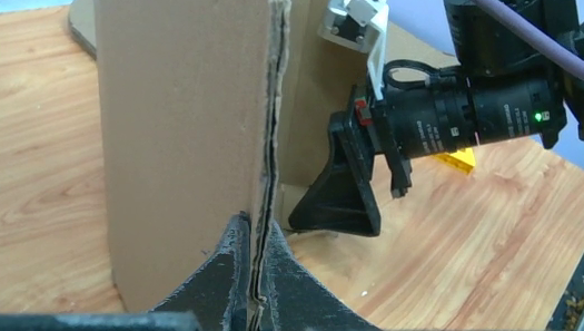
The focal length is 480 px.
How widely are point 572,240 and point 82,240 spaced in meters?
0.548

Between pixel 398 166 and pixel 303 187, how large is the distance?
0.397 feet

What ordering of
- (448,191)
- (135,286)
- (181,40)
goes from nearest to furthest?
(181,40), (135,286), (448,191)

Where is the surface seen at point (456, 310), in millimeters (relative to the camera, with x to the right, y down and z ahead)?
(151, 134, 451)

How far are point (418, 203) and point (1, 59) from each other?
505 millimetres

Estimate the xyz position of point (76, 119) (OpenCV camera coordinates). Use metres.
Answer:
(-0.227, -0.048, 0.489)

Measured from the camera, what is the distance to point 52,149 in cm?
44.8

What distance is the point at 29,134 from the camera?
17.85 inches

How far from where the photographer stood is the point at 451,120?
348 millimetres

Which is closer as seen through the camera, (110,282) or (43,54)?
(110,282)

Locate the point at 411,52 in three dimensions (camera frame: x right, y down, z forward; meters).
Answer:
(0.201, -0.191, 0.836)

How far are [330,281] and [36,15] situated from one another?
1.702 ft

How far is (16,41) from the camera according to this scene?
56.2cm

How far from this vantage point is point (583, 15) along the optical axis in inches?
28.45

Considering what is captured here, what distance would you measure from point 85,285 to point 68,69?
0.993 ft

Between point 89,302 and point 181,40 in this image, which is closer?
point 181,40

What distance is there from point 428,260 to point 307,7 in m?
0.278

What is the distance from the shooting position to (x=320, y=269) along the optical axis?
43.9 centimetres

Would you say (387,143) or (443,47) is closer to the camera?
(387,143)

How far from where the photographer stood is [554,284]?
521mm

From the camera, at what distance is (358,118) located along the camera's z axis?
343 mm

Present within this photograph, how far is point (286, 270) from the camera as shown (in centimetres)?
9.9

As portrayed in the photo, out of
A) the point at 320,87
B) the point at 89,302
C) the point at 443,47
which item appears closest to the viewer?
the point at 89,302
